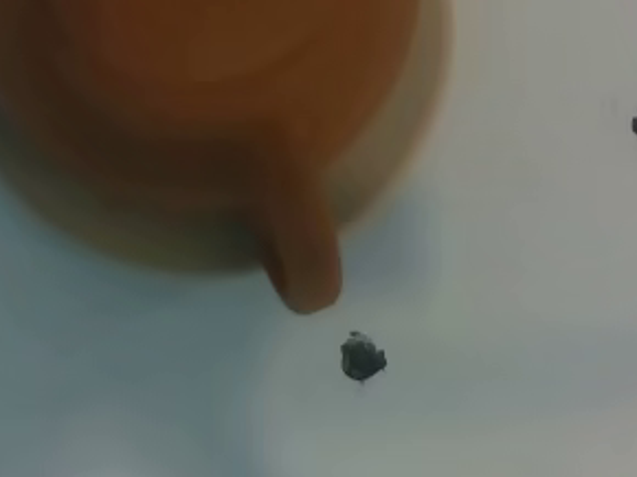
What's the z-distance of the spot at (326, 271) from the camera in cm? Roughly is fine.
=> 25
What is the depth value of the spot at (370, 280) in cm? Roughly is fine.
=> 29
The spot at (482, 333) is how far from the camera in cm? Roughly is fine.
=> 29
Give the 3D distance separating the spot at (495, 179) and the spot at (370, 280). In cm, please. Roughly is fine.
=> 4
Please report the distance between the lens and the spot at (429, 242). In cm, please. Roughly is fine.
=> 30
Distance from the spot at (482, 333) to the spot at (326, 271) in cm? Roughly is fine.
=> 6
